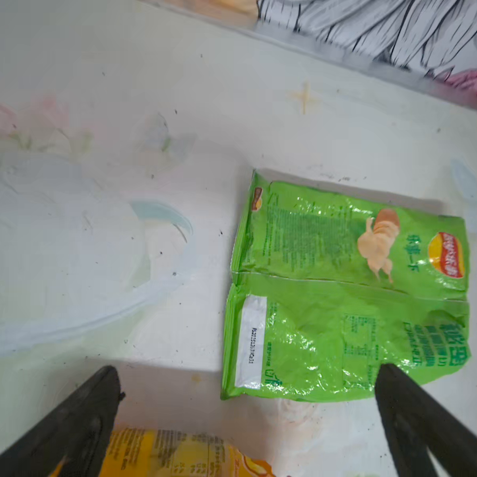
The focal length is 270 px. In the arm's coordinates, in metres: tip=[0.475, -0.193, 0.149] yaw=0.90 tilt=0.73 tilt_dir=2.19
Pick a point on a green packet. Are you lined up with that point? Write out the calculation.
Green packet: at (344, 289)
Spot straight below the gripper: (208, 334)
Offset right in the image ~ 0.109 m
Offset up in the image ~ 0.034 m
Image right, in the arm's axes = (cos(yaw), sin(yaw)) = (cos(0.90), sin(0.90)) = (0.622, 0.783)
Image up, in the arm's axes = (-sin(yaw), cos(yaw)) = (-0.783, 0.622)
Move = offset right * image right + offset up * image up = 0.109 * (0.622, 0.783) + 0.034 * (-0.783, 0.622) = (0.041, 0.106) m
Goal = tip + move = (0.475, -0.193) + (0.041, 0.106) = (0.516, -0.087) m
Distance to move = sqrt(0.041**2 + 0.106**2) = 0.114 m
Lined up (within 0.02 m)? 0.114 >= 0.02, so no
